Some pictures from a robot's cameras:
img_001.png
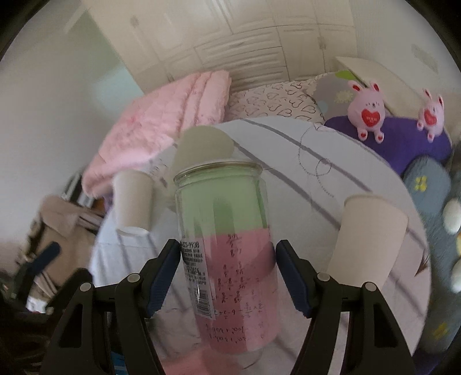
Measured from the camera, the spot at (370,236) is 0.10m away.
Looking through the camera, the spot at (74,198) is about 1.45m away.
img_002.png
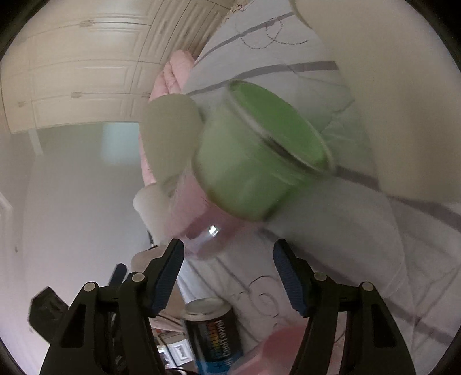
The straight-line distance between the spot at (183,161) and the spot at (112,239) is 2.72m.
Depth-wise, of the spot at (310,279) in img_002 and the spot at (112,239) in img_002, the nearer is the spot at (310,279) in img_002.
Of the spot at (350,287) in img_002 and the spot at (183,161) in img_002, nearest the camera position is the spot at (350,287) in img_002.
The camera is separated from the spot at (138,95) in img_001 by 2.48m.
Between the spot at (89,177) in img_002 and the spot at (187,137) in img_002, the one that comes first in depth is the spot at (187,137) in img_002.
